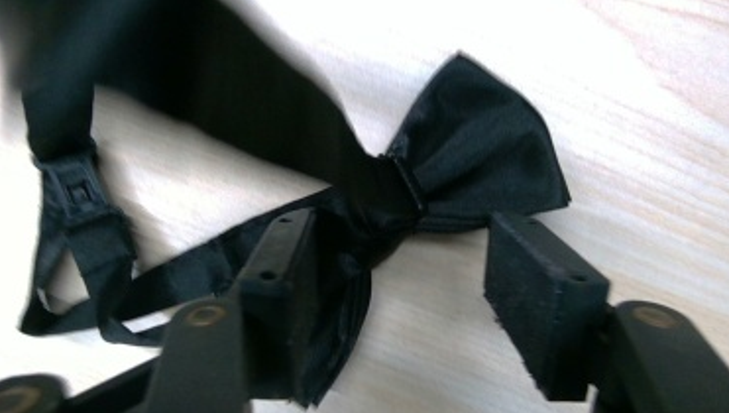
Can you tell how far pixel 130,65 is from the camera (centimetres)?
roughly 11.2 centimetres
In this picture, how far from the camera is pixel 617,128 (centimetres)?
roughly 12.2 centimetres
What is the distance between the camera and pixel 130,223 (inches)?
roughly 5.1 inches
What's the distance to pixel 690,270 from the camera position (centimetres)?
roughly 12.1 centimetres
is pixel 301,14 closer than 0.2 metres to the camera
yes
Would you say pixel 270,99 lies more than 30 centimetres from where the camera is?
no
